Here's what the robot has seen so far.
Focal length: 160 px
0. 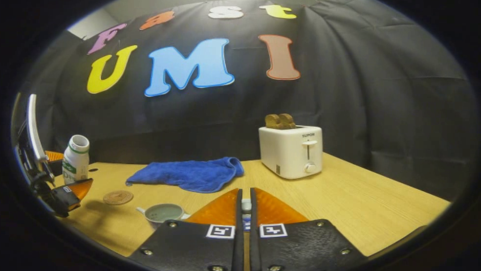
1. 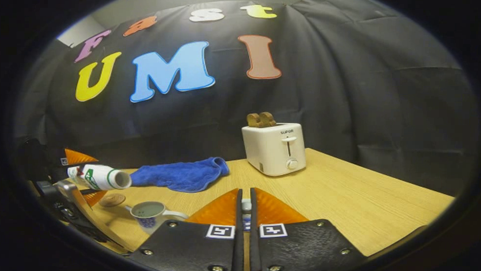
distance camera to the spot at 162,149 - 62.1 centimetres
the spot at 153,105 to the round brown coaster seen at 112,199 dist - 43.6 centimetres
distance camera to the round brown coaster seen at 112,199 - 30.5 centimetres
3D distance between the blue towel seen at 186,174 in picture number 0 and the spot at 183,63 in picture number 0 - 48.0 centimetres
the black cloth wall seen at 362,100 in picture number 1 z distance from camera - 42.8 centimetres
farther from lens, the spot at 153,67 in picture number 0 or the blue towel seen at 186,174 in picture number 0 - the spot at 153,67 in picture number 0
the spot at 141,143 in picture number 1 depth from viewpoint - 60.4 centimetres
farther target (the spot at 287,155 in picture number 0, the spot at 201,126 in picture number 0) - the spot at 201,126 in picture number 0
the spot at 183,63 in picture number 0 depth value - 55.9 centimetres
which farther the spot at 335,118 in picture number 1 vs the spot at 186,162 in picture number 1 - the spot at 186,162 in picture number 1
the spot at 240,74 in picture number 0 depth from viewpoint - 57.7 centimetres
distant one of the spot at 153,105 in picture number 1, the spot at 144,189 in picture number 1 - the spot at 153,105 in picture number 1
